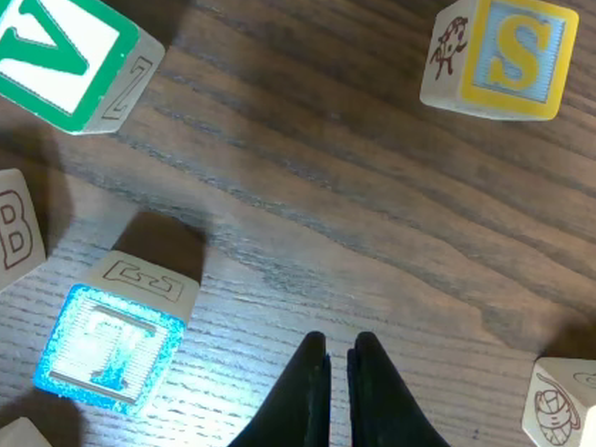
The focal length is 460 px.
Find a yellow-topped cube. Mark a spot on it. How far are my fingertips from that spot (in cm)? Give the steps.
Where the fingertips would meet: at (329, 358), depth ≈ 9.5 cm
Yellow-topped cube: at (504, 33), depth ≈ 12.1 cm
Ahead = object depth - fingertip depth = 12.1 - 9.5 = 2.6 cm
Right of the fingertips ≈ 4.6 cm
Down from the fingertips ≈ -7.6 cm
Distance = √(ahead² + right² + down²) = √(2.6² + 4.6² + (-7.6)²) = 9.3 cm
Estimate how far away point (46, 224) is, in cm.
13.8
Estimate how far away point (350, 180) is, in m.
0.15
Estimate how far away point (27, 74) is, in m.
0.10
